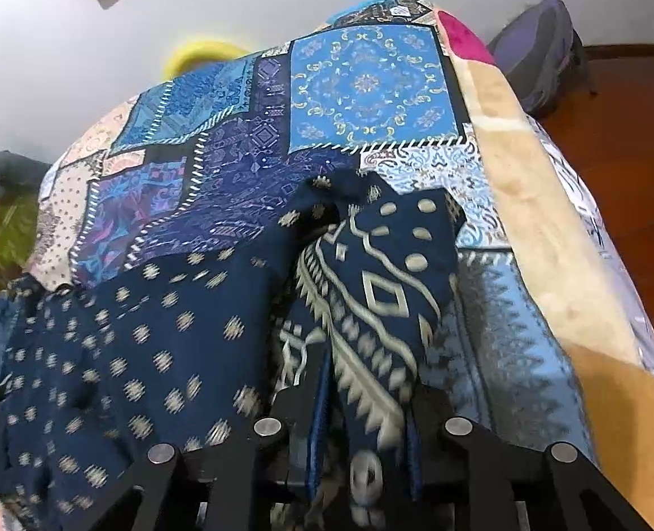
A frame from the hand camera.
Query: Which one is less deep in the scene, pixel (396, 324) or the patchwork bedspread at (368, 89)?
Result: pixel (396, 324)
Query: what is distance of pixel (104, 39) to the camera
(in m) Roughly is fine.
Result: I'd estimate 0.85 metres.
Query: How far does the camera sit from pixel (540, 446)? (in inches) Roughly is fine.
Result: I'd say 4 inches.
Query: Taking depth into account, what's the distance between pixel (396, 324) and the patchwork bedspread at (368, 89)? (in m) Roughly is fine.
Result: Around 0.36 metres, point to point.
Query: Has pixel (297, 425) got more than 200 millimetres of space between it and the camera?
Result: No
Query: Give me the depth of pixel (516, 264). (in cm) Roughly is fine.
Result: 24 centimetres.
